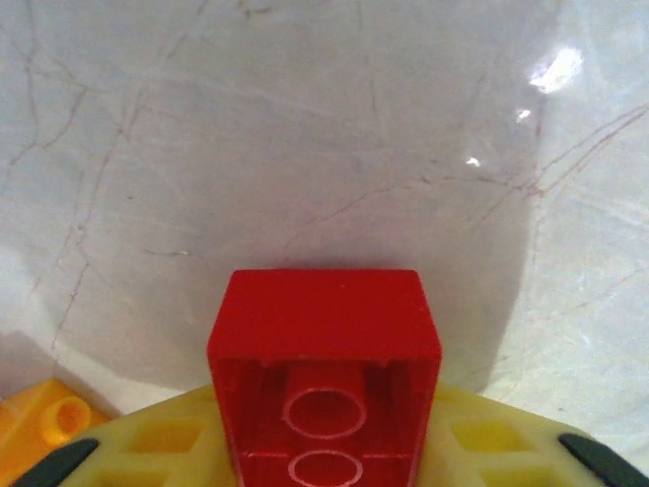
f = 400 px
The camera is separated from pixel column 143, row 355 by 9 cm.
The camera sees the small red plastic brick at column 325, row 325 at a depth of 6 cm.
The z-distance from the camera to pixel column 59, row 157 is 6 cm.
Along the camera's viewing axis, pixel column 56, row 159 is 6 cm out.
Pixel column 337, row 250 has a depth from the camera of 7 cm.
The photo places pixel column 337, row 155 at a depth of 6 cm.
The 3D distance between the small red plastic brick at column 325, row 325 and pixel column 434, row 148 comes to 3 cm.
